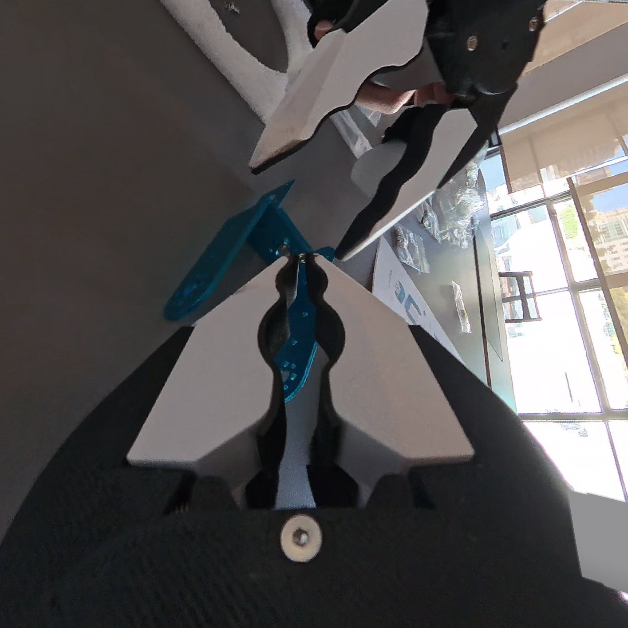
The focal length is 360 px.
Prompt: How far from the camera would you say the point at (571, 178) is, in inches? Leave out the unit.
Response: 155

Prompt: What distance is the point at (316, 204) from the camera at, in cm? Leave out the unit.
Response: 23

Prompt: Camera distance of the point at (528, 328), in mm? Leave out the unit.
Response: 3625

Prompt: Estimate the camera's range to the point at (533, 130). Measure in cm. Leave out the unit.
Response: 448

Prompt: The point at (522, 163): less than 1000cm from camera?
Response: Yes.

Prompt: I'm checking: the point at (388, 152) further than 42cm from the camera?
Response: No.

